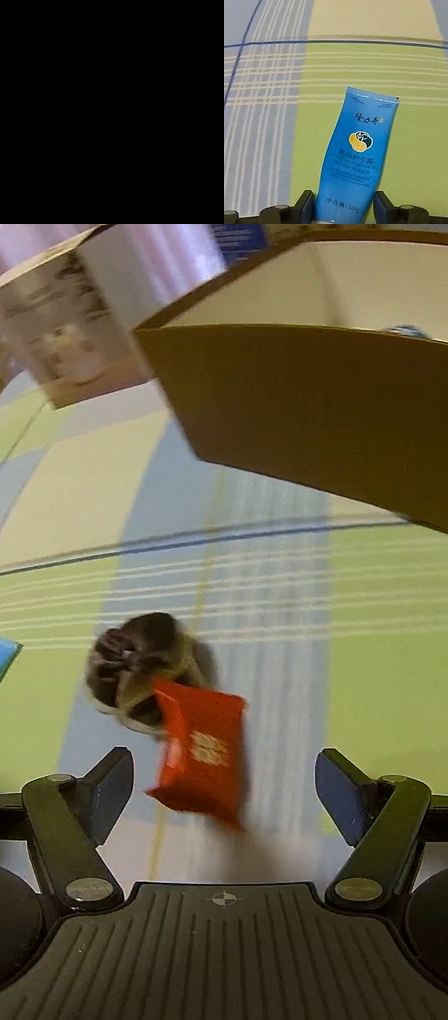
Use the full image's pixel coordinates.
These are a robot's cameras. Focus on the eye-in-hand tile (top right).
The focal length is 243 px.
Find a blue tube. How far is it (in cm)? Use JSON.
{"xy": [355, 156], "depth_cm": 16.3}
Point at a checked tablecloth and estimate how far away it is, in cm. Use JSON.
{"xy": [285, 114], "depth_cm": 20.1}
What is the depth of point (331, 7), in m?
0.25
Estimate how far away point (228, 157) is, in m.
0.18
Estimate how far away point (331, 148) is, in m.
0.17
